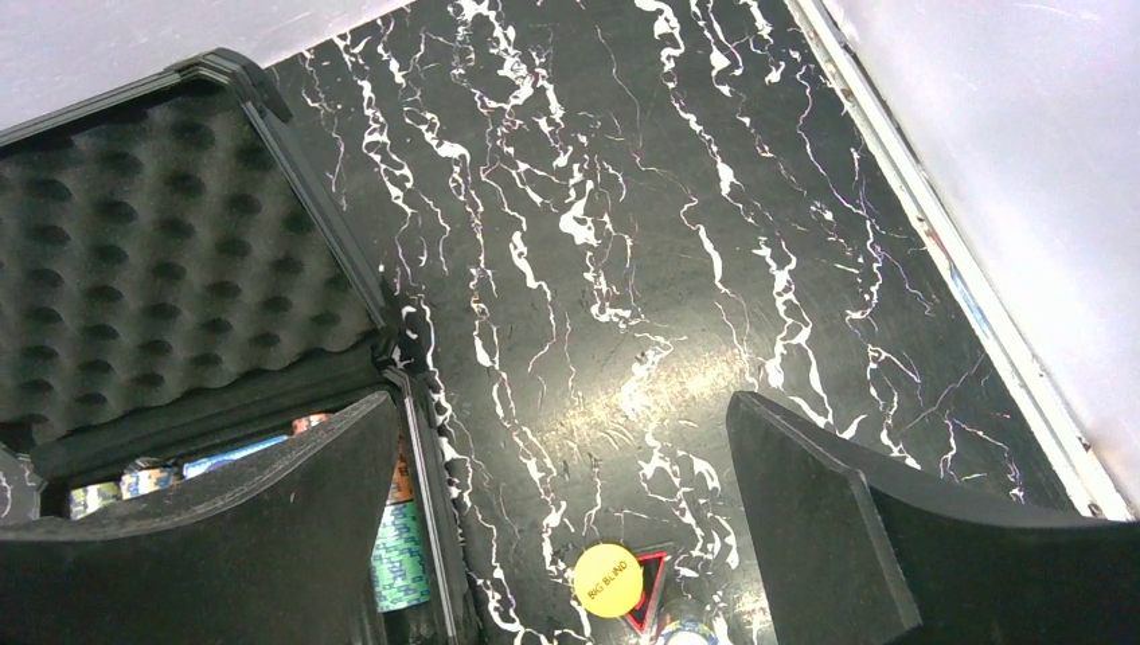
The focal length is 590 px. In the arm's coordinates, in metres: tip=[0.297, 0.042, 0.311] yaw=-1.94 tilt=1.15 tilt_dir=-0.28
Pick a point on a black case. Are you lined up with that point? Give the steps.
Black case: at (183, 335)
Where the gripper would land, going straight down: (636, 455)
Gap right in the picture ≈ -0.316 m
Gap up in the picture ≈ 0.086 m
Picture right, in the arm's axes = (cos(yaw), sin(yaw)) = (cos(-1.94), sin(-1.94)) = (-0.361, -0.933)
Picture up, in the arm's axes = (-sin(yaw), cos(yaw)) = (0.933, -0.361)
Move = gap right * picture right + gap up * picture up = -0.316 * (-0.361, -0.933) + 0.086 * (0.933, -0.361) = (0.194, 0.264) m
Target = tip + move = (0.297, 0.042) + (0.194, 0.264) = (0.491, 0.306) m
Distance to move = sqrt(0.194^2 + 0.264^2) = 0.328 m
Lined up (within 0.02 m)? 0.328 >= 0.02, so no
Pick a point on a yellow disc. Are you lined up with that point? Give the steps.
Yellow disc: at (606, 570)
Where the gripper would land, going straight down: (636, 455)
Gap right in the picture ≈ -0.022 m
Gap up in the picture ≈ -0.078 m
Picture right, in the arm's axes = (cos(yaw), sin(yaw)) = (cos(-1.94), sin(-1.94)) = (-0.361, -0.933)
Picture up, in the arm's axes = (-sin(yaw), cos(yaw)) = (0.933, -0.361)
Move = gap right * picture right + gap up * picture up = -0.022 * (-0.361, -0.933) + (-0.078) * (0.933, -0.361) = (-0.065, 0.049) m
Target = tip + move = (0.297, 0.042) + (-0.065, 0.049) = (0.232, 0.091) m
Distance to move = sqrt((-0.065)^2 + 0.049^2) = 0.081 m
Lined up (within 0.02 m)? 0.081 >= 0.02, so no
